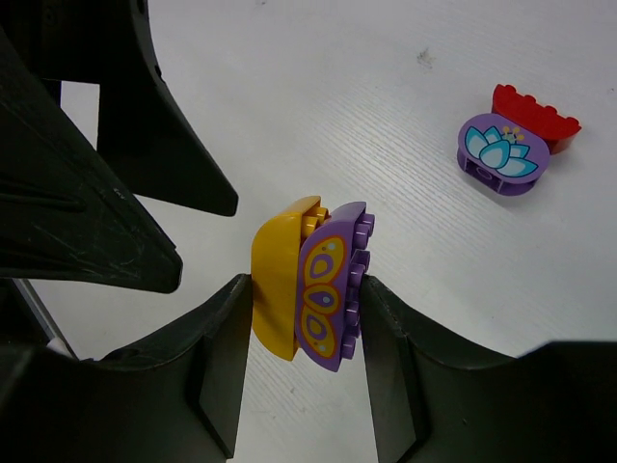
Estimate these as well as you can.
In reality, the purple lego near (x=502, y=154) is 61 millimeters wide.
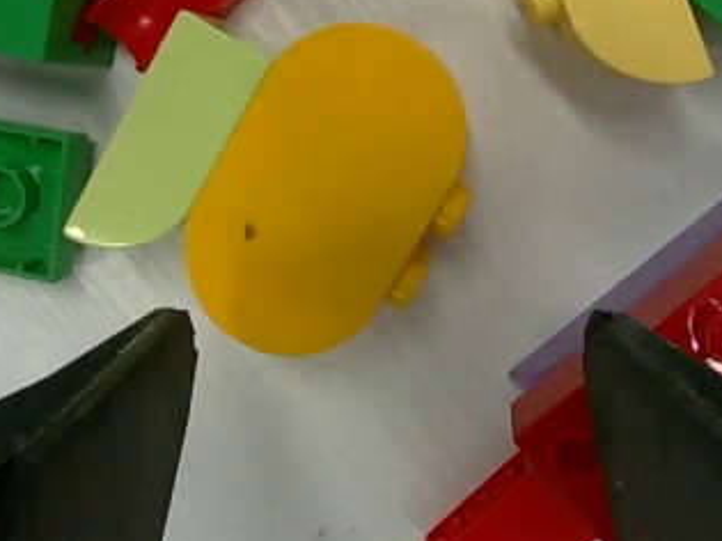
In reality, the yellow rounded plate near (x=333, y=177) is 38 millimeters wide.
